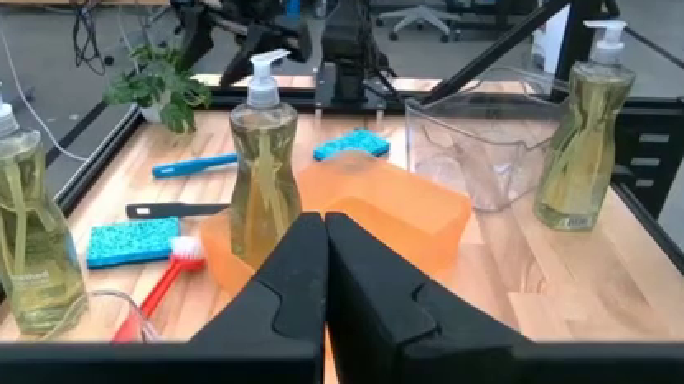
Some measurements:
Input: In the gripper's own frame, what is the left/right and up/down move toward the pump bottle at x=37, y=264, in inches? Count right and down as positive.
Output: [-9.1, 8.3]
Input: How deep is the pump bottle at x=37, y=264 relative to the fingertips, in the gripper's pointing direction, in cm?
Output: 32.2
